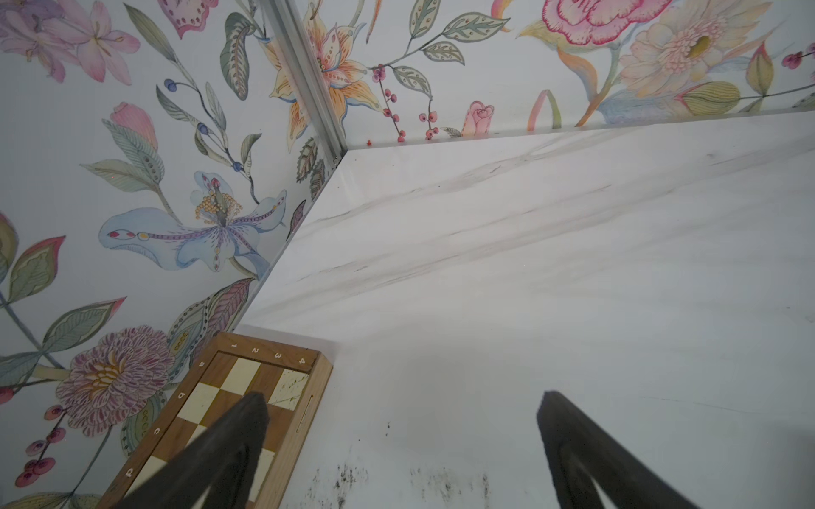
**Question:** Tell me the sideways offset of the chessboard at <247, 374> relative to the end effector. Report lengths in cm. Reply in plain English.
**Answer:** The side-to-side move that centers the gripper on the chessboard at <247, 374> is 13.7 centimetres to the left.

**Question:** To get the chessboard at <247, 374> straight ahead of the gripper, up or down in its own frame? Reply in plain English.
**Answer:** In the gripper's frame, the vertical direction toward the chessboard at <247, 374> is down.

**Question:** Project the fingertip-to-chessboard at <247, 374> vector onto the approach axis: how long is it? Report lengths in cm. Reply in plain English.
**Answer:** Measured along the approach axis, the fingertips are short of the chessboard at <247, 374> by 11.3 centimetres.

